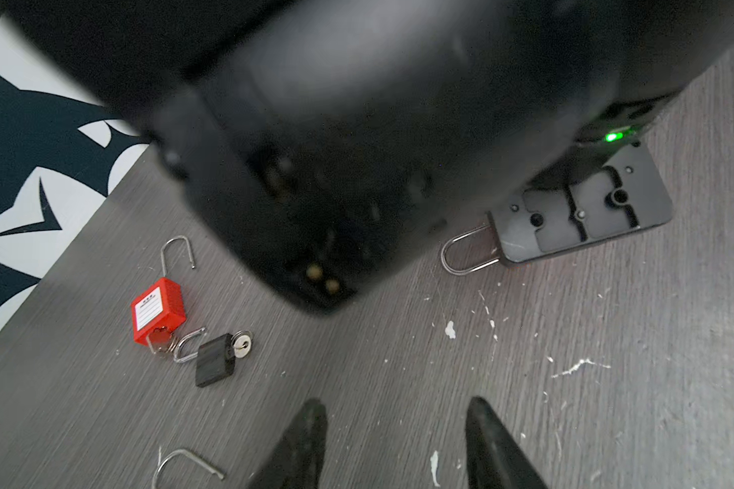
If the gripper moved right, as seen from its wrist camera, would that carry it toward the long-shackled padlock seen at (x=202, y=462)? no
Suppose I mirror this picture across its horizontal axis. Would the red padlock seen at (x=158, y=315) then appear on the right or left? left
